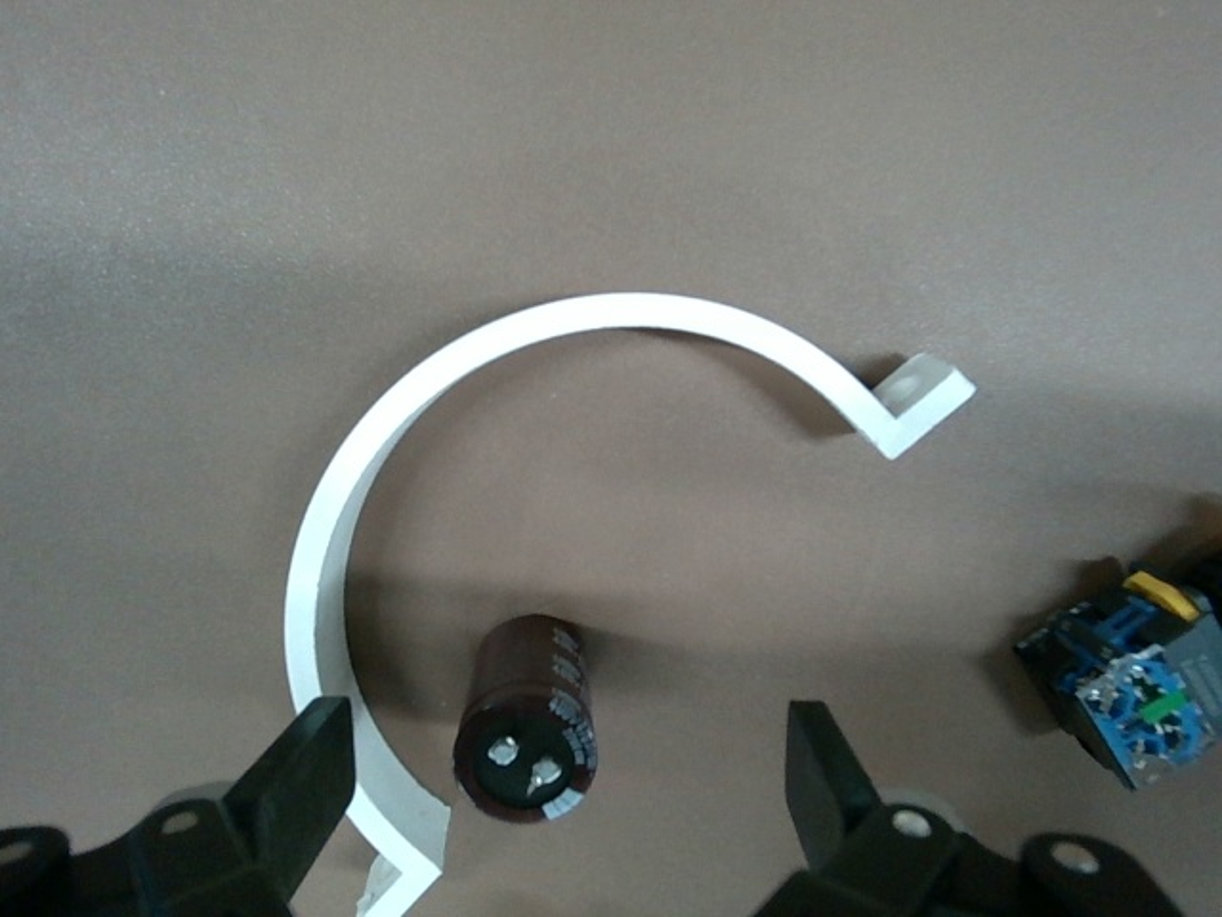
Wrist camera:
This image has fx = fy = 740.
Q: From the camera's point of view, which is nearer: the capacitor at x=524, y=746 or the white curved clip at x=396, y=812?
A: the capacitor
